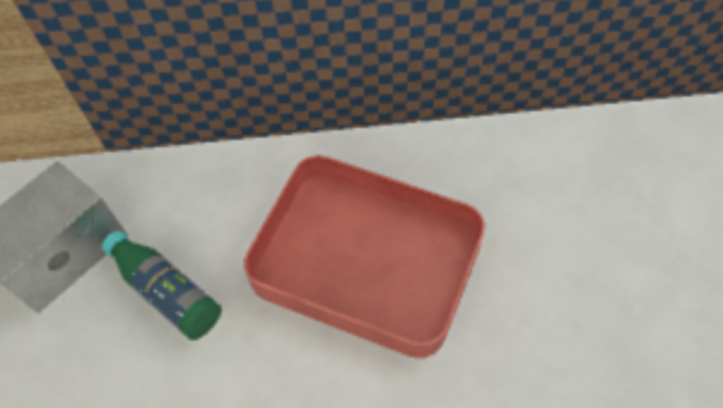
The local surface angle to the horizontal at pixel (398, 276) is 0 degrees.
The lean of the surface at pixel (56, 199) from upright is 90 degrees.
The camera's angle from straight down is 32 degrees.
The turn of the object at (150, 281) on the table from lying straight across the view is 41 degrees.
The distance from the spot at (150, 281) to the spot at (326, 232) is 0.211 metres.
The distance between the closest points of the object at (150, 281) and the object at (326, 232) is 0.041 metres.
